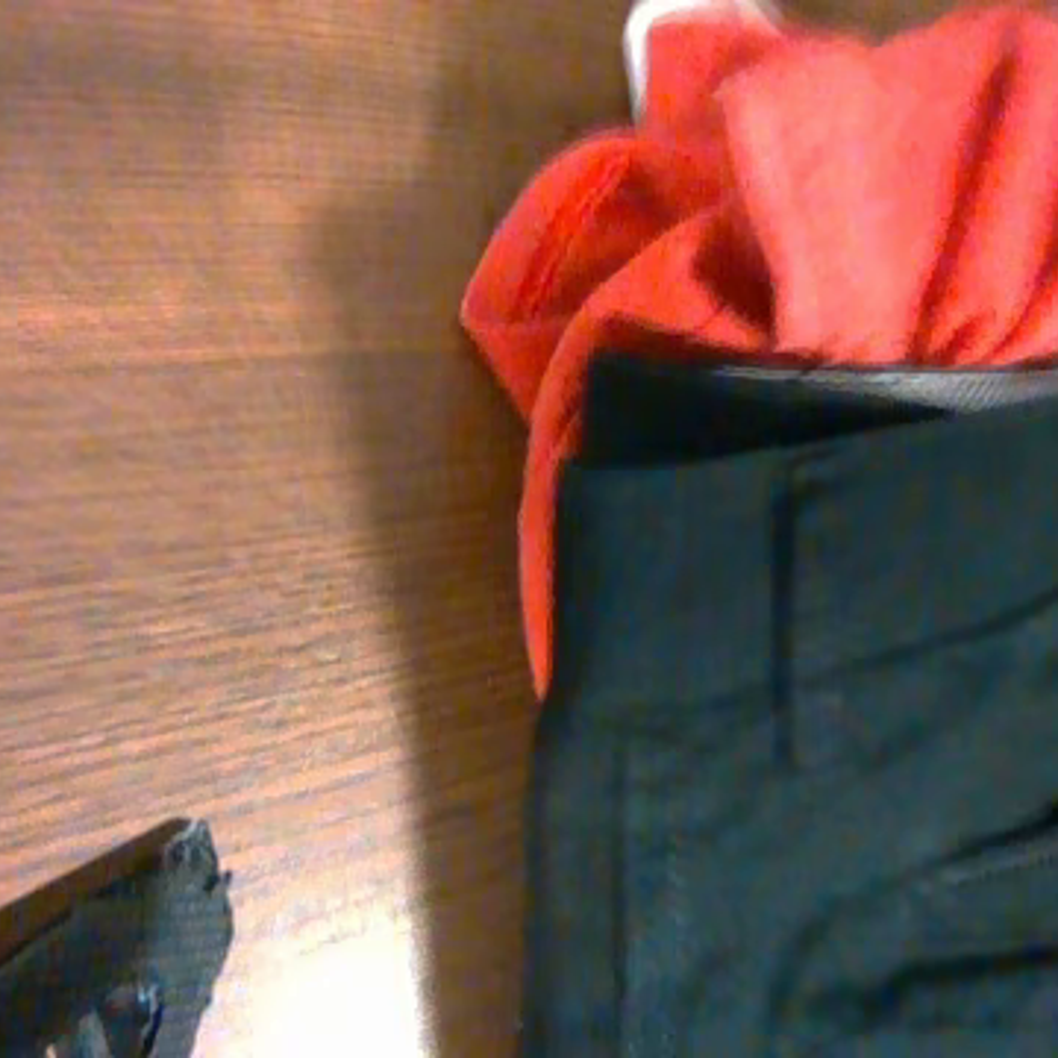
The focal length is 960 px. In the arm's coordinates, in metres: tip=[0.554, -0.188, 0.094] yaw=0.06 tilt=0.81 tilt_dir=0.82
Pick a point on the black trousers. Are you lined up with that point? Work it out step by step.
Black trousers: at (889, 706)
Going straight down, the gripper lands at: (327, 753)
Gap right in the image ≈ 0.099 m
Gap up in the image ≈ 0.007 m
Image right, in the arm's axes = (cos(yaw), sin(yaw)) = (cos(0.06), sin(0.06)) = (0.998, 0.060)
Image up, in the arm's axes = (-sin(yaw), cos(yaw)) = (-0.060, 0.998)
Move = gap right × image right + gap up × image up = 0.099 × (0.998, 0.060) + 0.007 × (-0.060, 0.998) = (0.098, 0.013) m
Target = tip + move = (0.554, -0.188) + (0.098, 0.013) = (0.652, -0.175) m
Length of the move = √(0.098² + 0.013²) = 0.099 m
Lined up (within 0.02 m)? 0.099 ≥ 0.02, so no
